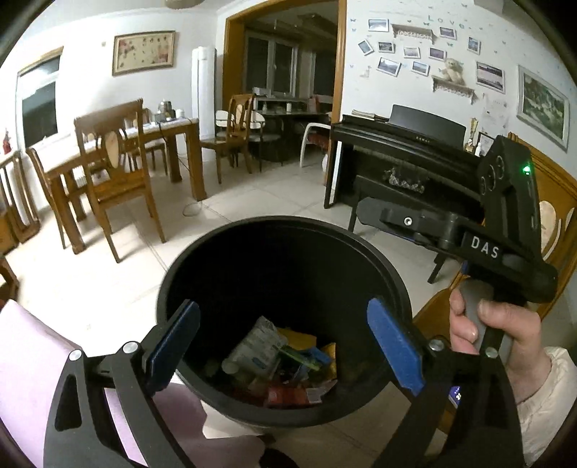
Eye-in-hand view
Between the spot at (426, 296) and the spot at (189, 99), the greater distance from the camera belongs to the spot at (189, 99).
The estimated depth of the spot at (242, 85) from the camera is ten feet.
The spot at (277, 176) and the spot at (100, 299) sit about seven feet from each other.
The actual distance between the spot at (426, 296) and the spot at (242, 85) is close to thirteen feet.
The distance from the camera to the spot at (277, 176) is nine feet.
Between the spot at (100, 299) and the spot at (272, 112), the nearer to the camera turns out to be the spot at (100, 299).
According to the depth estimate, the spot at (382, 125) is four feet from the camera.
